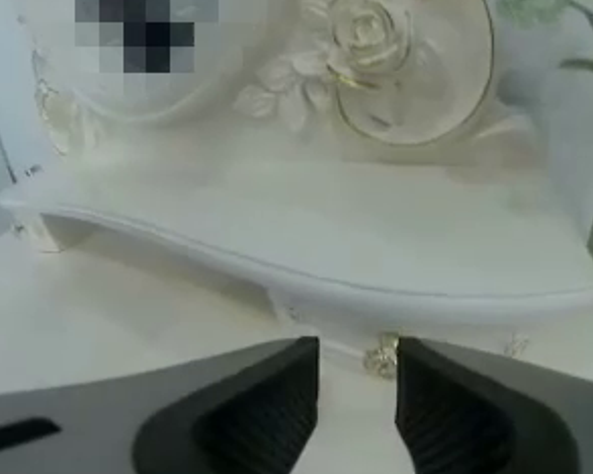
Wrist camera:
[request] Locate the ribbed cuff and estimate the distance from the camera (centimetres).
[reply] not in this picture
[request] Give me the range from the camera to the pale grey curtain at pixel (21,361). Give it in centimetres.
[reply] not in frame
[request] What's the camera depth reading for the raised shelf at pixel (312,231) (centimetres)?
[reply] 17.6 cm
